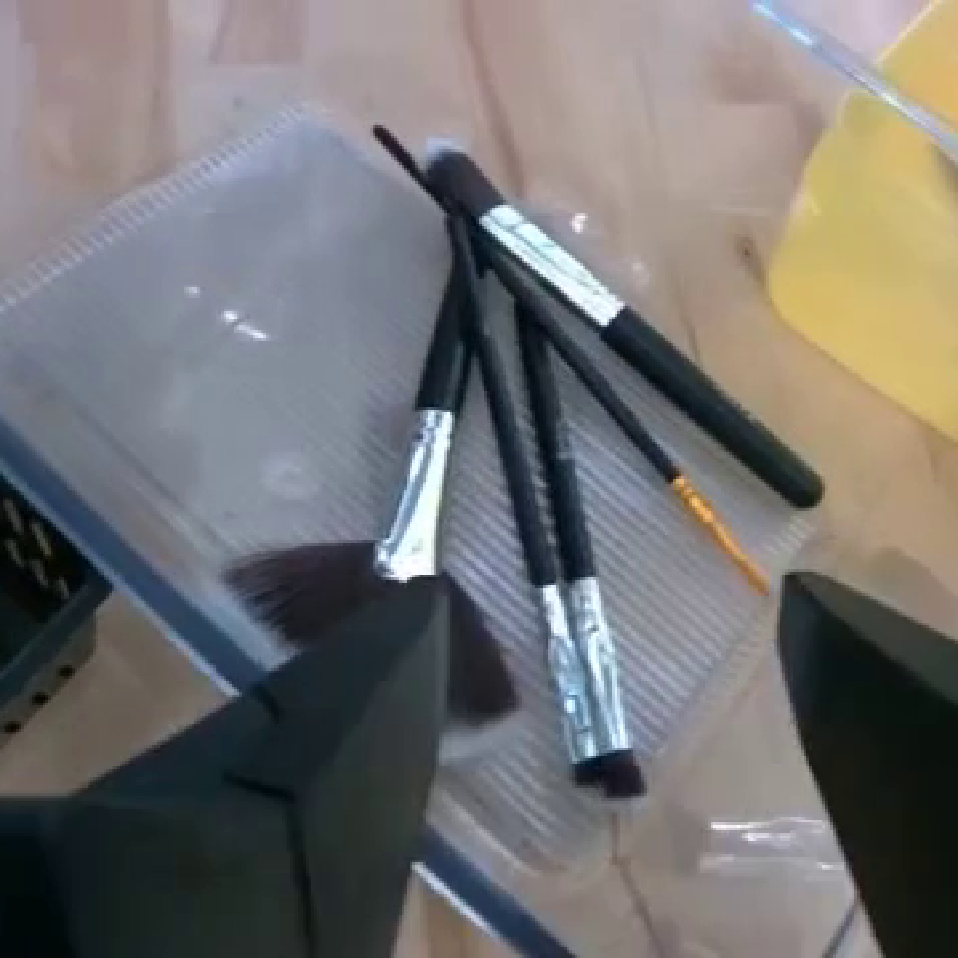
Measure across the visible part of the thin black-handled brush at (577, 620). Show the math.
Actual size ≈ 12.2 cm
Opposite edges: (519, 347), (615, 800)
Size in pixels = √((615 − 519)² + (800 − 347)²) = 463 px
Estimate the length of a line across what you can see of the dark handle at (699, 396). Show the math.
Actual size ≈ 7.7 cm
Opposite edges: (613, 319), (817, 502)
Size in pixels = √((817 − 613)² + (502 − 319)²) = 274 px
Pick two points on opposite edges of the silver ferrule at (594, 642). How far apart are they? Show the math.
Actual size ≈ 4.1 cm
Opposite edges: (581, 582), (618, 748)
Size in pixels = √((618 − 581)² + (748 − 582)²) = 170 px
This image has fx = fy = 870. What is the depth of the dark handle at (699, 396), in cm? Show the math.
Distance from the camera = focal length × actual size / size in pixels = 870 × 7.7 / 274 = 24.4 cm
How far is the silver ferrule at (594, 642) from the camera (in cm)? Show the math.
Distance from the camera = focal length × actual size / size in pixels = 870 × 4.1 / 170 = 21.0 cm
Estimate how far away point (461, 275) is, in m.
0.25
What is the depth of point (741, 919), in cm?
19.5
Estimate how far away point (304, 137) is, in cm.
26.5
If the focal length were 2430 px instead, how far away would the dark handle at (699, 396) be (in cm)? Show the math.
Distance from the camera = focal length × actual size / size in pixels = 2430 × 7.7 / 274 = 68.3 cm
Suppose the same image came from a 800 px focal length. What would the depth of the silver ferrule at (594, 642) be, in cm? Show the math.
Distance from the camera = focal length × actual size / size in pixels = 800 × 4.1 / 170 = 19.3 cm
